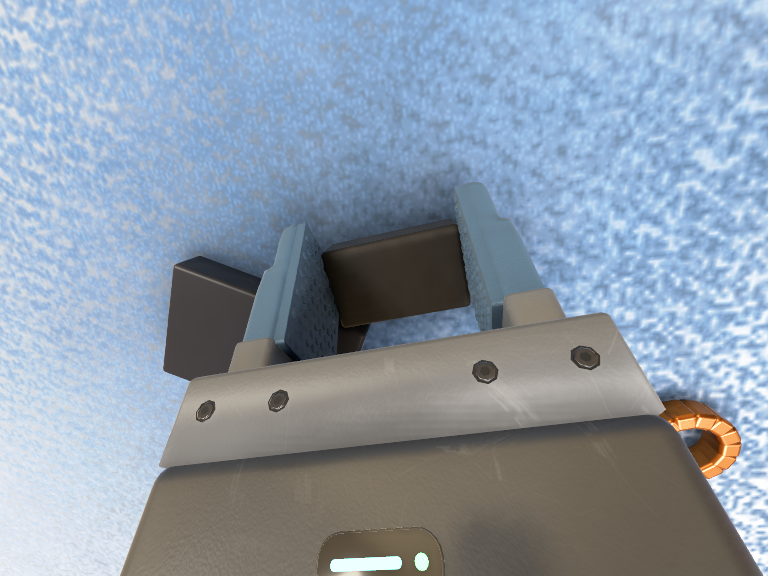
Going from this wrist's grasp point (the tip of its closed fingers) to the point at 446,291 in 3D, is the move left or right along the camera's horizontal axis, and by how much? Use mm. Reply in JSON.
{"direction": "right", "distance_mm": 22}

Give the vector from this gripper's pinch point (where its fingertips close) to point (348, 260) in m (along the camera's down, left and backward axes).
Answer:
(0.008, 0.016, 0.004)

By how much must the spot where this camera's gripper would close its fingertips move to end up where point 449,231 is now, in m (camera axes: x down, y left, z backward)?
(-0.002, -0.022, 0.012)

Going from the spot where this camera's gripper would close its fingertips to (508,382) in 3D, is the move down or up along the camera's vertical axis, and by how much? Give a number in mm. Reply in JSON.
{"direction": "down", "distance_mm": 36}

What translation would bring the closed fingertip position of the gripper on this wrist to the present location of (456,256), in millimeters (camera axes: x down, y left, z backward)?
(7, -25, 9)

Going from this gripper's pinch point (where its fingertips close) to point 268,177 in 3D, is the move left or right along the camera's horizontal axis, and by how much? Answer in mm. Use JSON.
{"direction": "left", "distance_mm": 52}

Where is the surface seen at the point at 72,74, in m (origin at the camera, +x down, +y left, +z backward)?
(-0.090, 0.132, -0.135)

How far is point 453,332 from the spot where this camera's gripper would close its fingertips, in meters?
0.06

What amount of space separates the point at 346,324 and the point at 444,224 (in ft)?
0.19

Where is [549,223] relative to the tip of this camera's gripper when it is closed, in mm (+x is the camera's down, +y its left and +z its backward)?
(-8, -65, 0)

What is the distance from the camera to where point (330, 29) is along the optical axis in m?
0.12

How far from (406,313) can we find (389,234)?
3.3 centimetres

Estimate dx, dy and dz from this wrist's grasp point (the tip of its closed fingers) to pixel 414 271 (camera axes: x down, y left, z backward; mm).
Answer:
(12, -10, 5)

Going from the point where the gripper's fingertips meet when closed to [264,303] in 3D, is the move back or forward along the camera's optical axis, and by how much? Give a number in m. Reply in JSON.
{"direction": "back", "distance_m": 0.033}

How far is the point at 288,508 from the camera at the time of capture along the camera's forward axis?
0.05 meters

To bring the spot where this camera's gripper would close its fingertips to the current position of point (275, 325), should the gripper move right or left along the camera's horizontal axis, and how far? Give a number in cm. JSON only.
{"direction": "left", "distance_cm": 3.3}

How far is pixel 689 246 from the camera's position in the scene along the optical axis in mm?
126

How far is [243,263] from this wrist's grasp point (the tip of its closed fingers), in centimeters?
7.4

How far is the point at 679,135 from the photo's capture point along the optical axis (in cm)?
11.5

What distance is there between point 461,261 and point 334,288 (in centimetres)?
5.2
